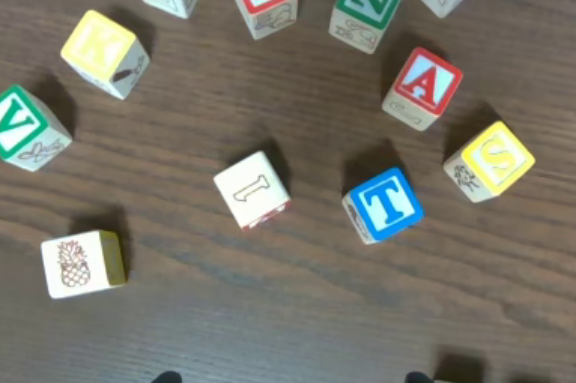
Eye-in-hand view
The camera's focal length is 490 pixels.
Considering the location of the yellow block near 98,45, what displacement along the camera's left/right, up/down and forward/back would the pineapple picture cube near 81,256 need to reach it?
0.2 inches right, 4.3 inches up, 0.4 inches forward

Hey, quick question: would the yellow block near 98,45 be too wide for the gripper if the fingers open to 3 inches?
No

